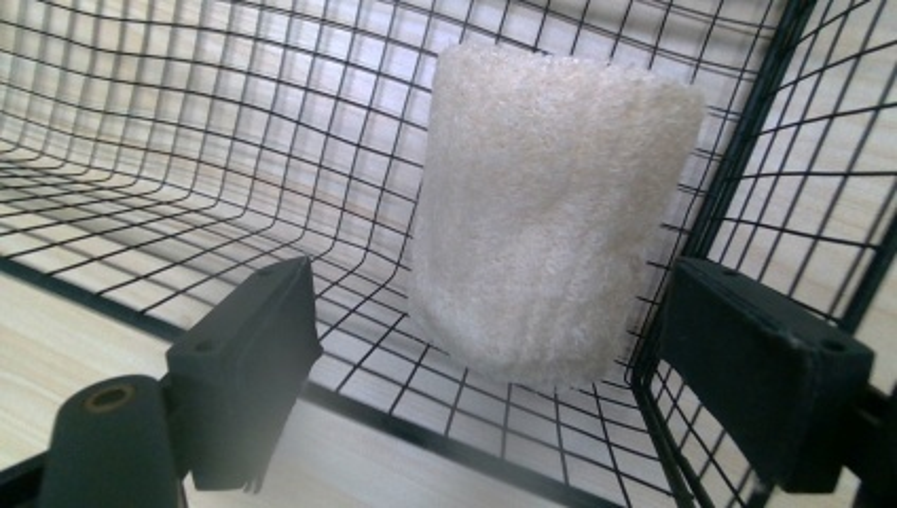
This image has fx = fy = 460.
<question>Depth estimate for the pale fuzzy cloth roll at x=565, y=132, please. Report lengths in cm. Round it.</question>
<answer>9</answer>
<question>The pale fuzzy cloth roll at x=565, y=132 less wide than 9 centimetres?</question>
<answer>yes</answer>
